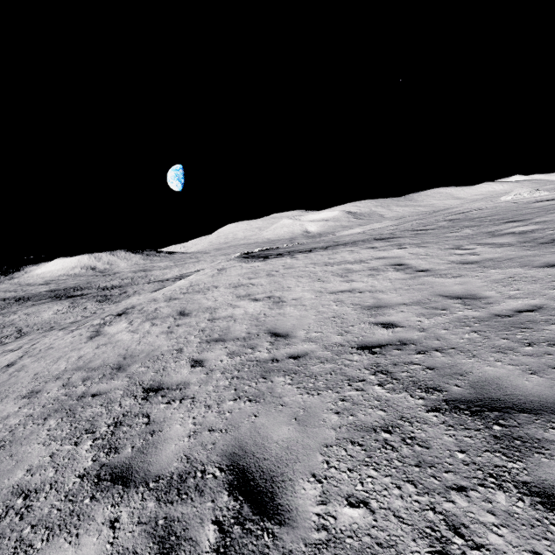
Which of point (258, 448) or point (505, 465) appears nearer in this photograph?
point (505, 465)

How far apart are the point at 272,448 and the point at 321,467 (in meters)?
0.62

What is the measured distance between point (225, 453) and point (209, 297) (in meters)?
10.3

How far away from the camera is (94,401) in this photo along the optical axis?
5.40 metres

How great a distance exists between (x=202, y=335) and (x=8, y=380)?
6.01 m

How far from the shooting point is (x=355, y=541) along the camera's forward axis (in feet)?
6.19

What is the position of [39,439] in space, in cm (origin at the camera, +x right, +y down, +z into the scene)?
(-375, 257, 442)

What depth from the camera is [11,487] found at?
11.3 feet

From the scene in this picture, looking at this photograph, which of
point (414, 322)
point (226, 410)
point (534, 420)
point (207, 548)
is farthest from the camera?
point (414, 322)

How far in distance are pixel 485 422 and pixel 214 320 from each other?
25.3 feet

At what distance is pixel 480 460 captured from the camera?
2.23m

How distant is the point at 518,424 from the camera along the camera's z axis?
98.8 inches

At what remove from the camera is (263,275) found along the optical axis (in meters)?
14.3

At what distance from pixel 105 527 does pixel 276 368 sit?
9.69ft

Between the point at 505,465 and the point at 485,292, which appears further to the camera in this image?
the point at 485,292

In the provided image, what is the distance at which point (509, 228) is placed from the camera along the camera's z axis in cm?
1112

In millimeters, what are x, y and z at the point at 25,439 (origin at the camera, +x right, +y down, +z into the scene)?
(-4082, 2626, 4539)

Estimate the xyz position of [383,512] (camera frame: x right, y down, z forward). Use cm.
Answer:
(77, 170, 202)

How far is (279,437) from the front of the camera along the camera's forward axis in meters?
3.10

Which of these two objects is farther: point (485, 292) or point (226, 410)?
point (485, 292)

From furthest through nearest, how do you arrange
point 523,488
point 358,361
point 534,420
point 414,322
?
point 414,322 → point 358,361 → point 534,420 → point 523,488

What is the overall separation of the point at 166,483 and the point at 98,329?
13059 millimetres
